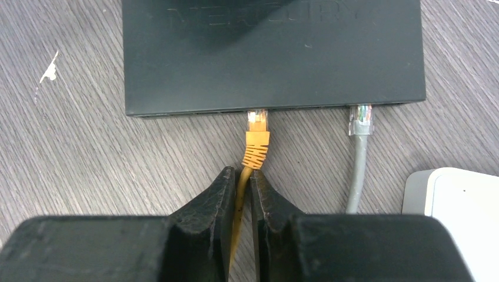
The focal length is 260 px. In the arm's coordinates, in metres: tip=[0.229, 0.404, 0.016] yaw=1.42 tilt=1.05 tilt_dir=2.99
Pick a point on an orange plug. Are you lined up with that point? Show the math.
Orange plug: pixel (258, 132)
Where the gripper would land if it went straight down: (241, 174)
Offset right in the picture ~ 0.010 m
Offset up in the picture ~ 0.022 m
Picture right, in the arm's axes = (cos(yaw), sin(yaw)) = (cos(1.42), sin(1.42)) = (0.150, 0.989)
Picture up, in the arm's axes = (-sin(yaw), cos(yaw)) = (-0.989, 0.150)
Move = offset right * picture right + offset up * picture up = 0.010 * (0.150, 0.989) + 0.022 * (-0.989, 0.150) = (-0.020, 0.013) m
New position = tip + move = (0.229, 0.404) + (-0.020, 0.013) = (0.209, 0.417) m
Length of the move = sqrt((-0.020)**2 + 0.013**2) = 0.024 m
Lined up (within 0.02 m)? 0.024 >= 0.02, so no
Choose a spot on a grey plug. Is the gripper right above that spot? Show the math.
Grey plug: pixel (361, 120)
Where the gripper would land if it went straight down: (241, 174)
Offset right in the picture ~ 0.070 m
Offset up in the picture ~ 0.031 m
Picture right, in the arm's axes = (cos(yaw), sin(yaw)) = (cos(1.42), sin(1.42)) = (0.150, 0.989)
Picture up, in the arm's axes = (-sin(yaw), cos(yaw)) = (-0.989, 0.150)
Move = offset right * picture right + offset up * picture up = 0.070 * (0.150, 0.989) + 0.031 * (-0.989, 0.150) = (-0.020, 0.074) m
New position = tip + move = (0.229, 0.404) + (-0.020, 0.074) = (0.209, 0.478) m
Length of the move = sqrt((-0.020)**2 + 0.074**2) = 0.077 m
Lined up (within 0.02 m)? 0.077 >= 0.02, so no
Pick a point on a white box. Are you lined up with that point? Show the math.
White box: pixel (459, 205)
Where the gripper would land if it went straight down: (241, 174)
Offset right in the picture ~ 0.109 m
Offset up in the picture ~ -0.017 m
Picture right, in the arm's axes = (cos(yaw), sin(yaw)) = (cos(1.42), sin(1.42)) = (0.150, 0.989)
Picture up, in the arm's axes = (-sin(yaw), cos(yaw)) = (-0.989, 0.150)
Move = offset right * picture right + offset up * picture up = 0.109 * (0.150, 0.989) + (-0.017) * (-0.989, 0.150) = (0.033, 0.105) m
New position = tip + move = (0.229, 0.404) + (0.033, 0.105) = (0.262, 0.509) m
Length of the move = sqrt(0.033**2 + 0.105**2) = 0.110 m
Lined up (within 0.02 m)? 0.110 >= 0.02, so no
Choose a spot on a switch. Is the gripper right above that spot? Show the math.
Switch: pixel (271, 53)
Where the gripper would land if it went straight down: (241, 174)
Offset right in the picture ~ 0.017 m
Offset up in the picture ~ 0.063 m
Picture right, in the arm's axes = (cos(yaw), sin(yaw)) = (cos(1.42), sin(1.42)) = (0.150, 0.989)
Picture up, in the arm's axes = (-sin(yaw), cos(yaw)) = (-0.989, 0.150)
Move = offset right * picture right + offset up * picture up = 0.017 * (0.150, 0.989) + 0.063 * (-0.989, 0.150) = (-0.060, 0.026) m
New position = tip + move = (0.229, 0.404) + (-0.060, 0.026) = (0.169, 0.430) m
Length of the move = sqrt((-0.060)**2 + 0.026**2) = 0.065 m
Lined up (within 0.02 m)? 0.065 >= 0.02, so no
